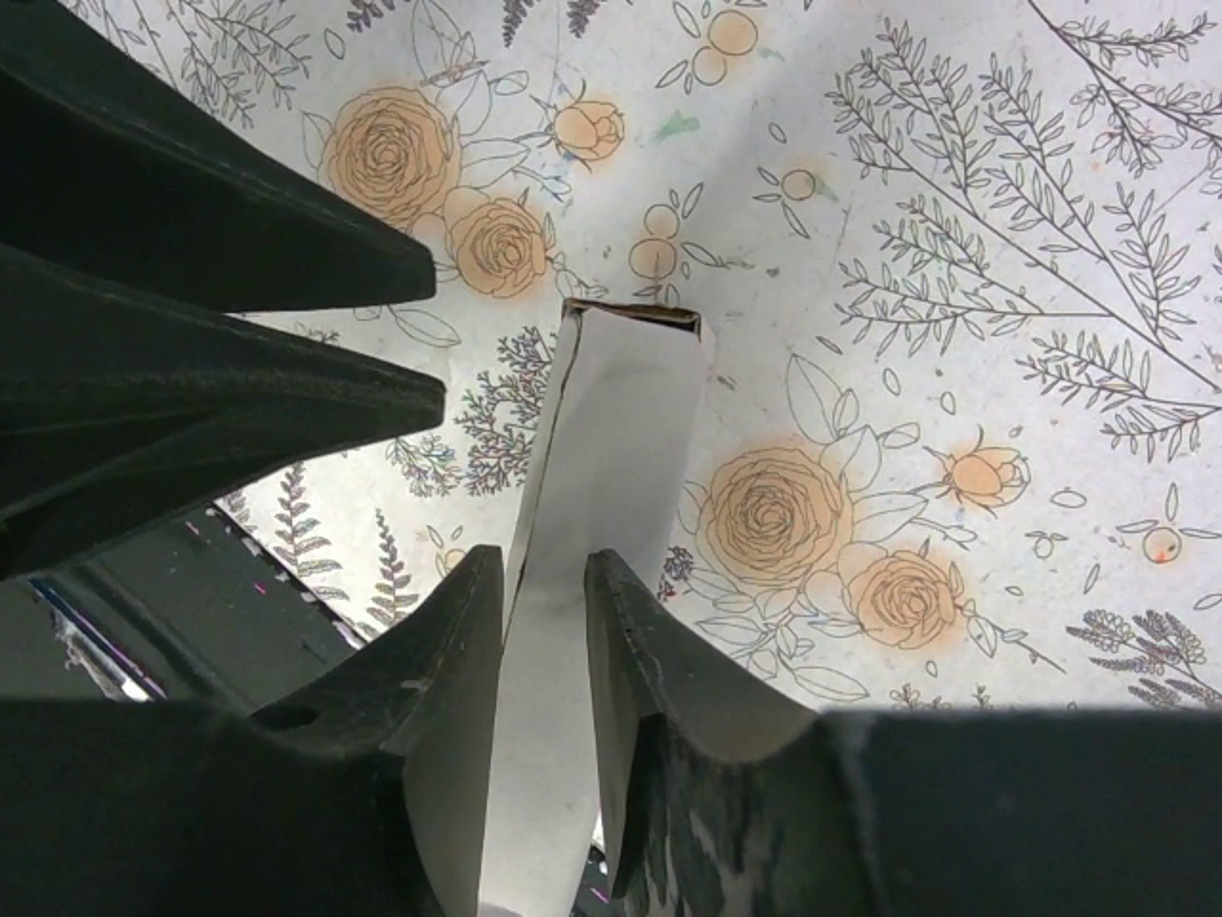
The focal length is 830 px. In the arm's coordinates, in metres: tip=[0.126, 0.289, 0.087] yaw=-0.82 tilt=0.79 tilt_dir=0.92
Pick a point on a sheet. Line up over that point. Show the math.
Sheet: pixel (988, 205)
Where the gripper would land: (543, 569)
Error right in the picture ≈ 0.100 m
Error up in the picture ≈ 0.079 m
Picture right, in the arm's axes = (cos(yaw), sin(yaw)) = (cos(-0.82), sin(-0.82)) = (0.682, -0.731)
Picture up, in the arm's axes = (-sin(yaw), cos(yaw)) = (0.731, 0.682)
Move = error right × picture right + error up × picture up = 0.100 × (0.682, -0.731) + 0.079 × (0.731, 0.682) = (0.126, -0.019) m
Target = tip + move = (0.126, 0.289) + (0.126, -0.019) = (0.252, 0.270) m
Distance to move = √(0.126² + (-0.019)²) = 0.127 m
Lined up to begin with (within 0.02 m)? 0.127 ≥ 0.02, so no
